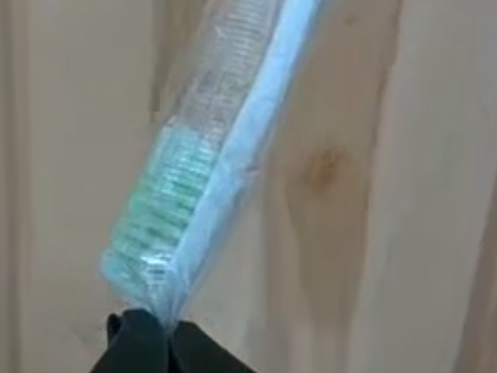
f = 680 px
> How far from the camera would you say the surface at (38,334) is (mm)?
Around 280 mm.
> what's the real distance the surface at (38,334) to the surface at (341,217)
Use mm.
Around 134 mm.
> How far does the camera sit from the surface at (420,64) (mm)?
Around 266 mm.
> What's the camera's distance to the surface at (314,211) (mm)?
Around 278 mm.
